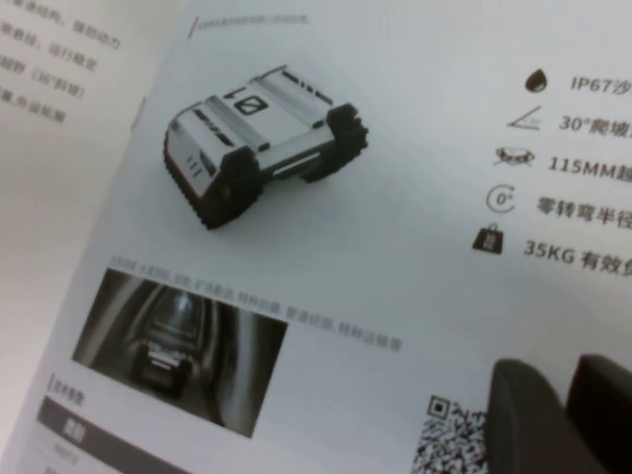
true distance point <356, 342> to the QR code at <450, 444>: 3 cm
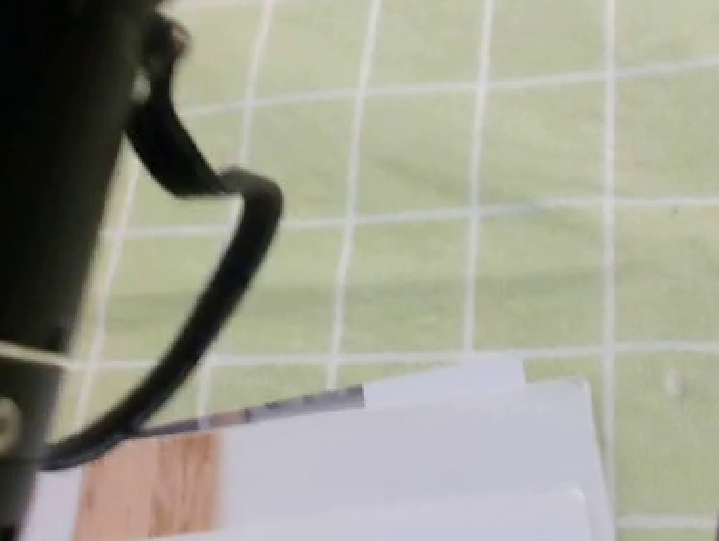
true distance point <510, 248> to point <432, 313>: 3 cm
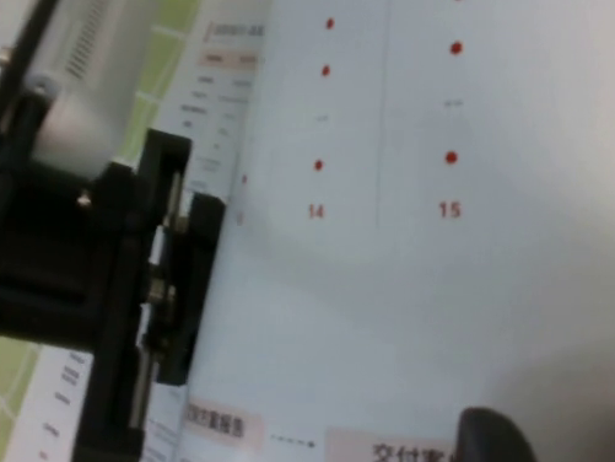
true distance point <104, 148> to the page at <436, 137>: 11 cm
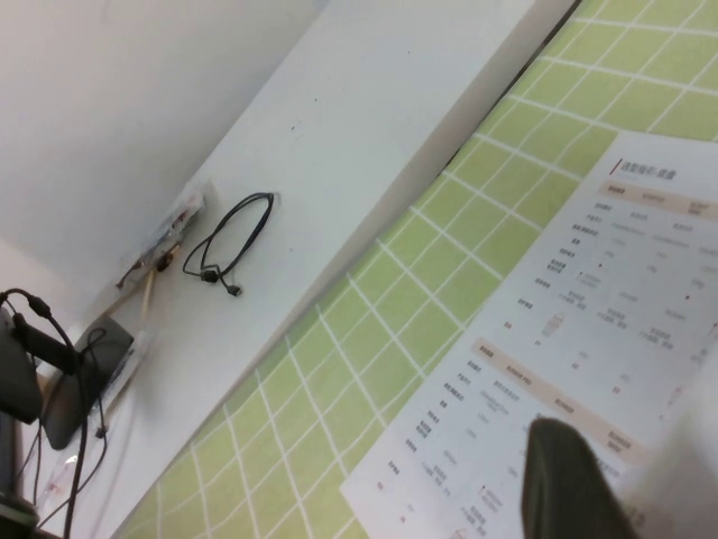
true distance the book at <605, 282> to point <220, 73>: 86 cm
